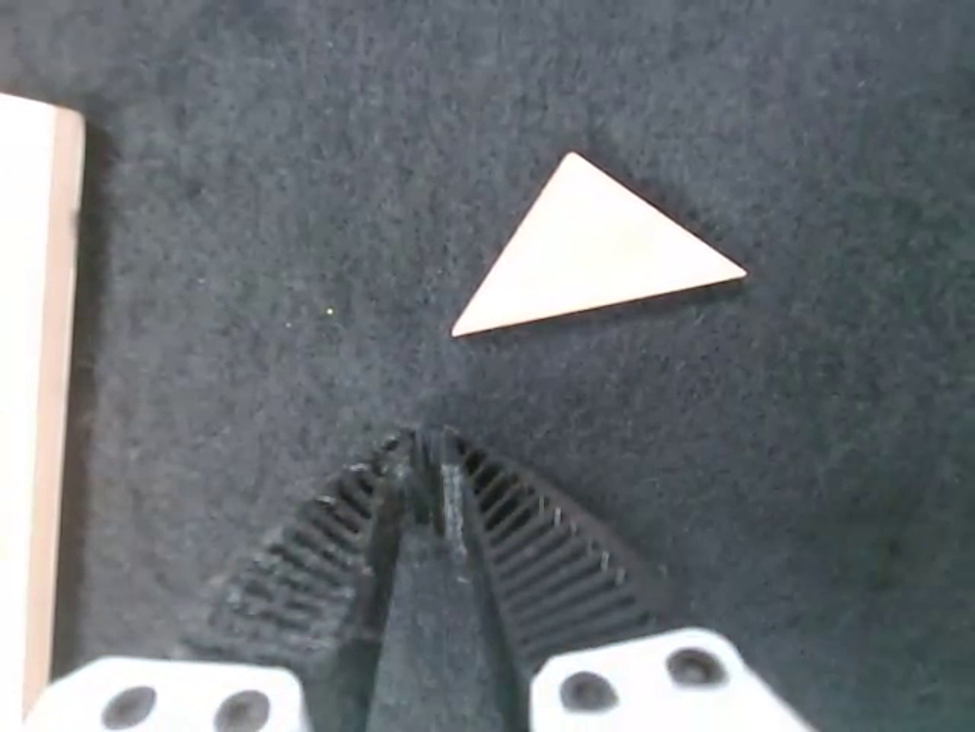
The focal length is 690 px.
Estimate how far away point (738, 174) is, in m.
0.12
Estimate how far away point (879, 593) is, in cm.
13.1
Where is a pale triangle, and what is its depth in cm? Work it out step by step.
Location: (593, 255)
Edge pixels: (568, 154), (599, 307)
Size in pixels = sqrt((599 - 568)^2 + (307 - 154)^2) = 156 px
Real size: about 2.6 cm
Depth = focal length * real size / size in pixels = 690 * 2.6 / 156 = 11.5 cm
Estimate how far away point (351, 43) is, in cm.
11.4
